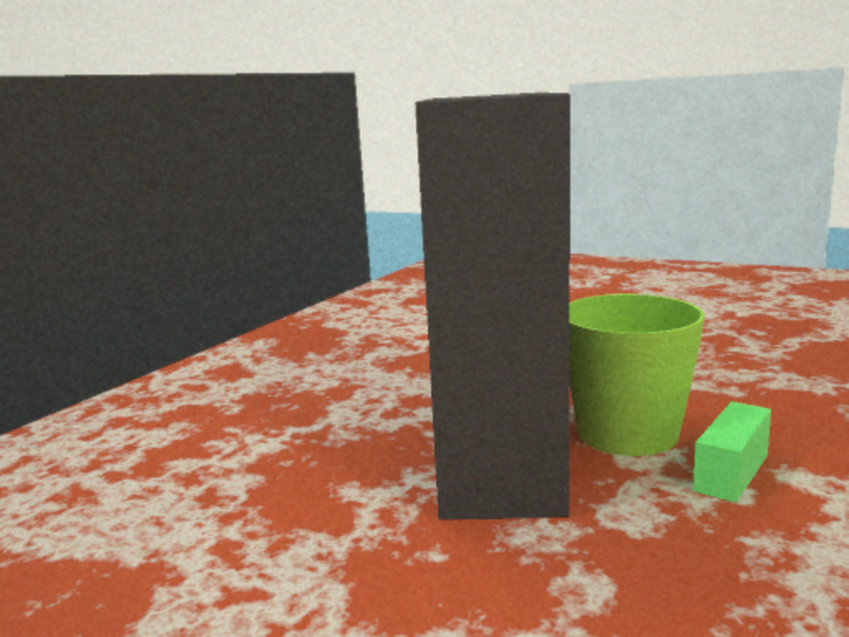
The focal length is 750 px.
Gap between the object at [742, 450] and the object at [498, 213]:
72 mm
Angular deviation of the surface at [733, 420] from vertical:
90°
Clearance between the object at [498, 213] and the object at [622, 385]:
7 mm
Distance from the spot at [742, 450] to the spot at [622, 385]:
75 mm
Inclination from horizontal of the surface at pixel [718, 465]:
90°
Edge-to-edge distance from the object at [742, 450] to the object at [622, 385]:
23 mm
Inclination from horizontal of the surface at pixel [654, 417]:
81°
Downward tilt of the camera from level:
17°
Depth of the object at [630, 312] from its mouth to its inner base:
77 mm
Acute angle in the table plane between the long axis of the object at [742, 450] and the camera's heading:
38°
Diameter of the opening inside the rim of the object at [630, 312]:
83 mm
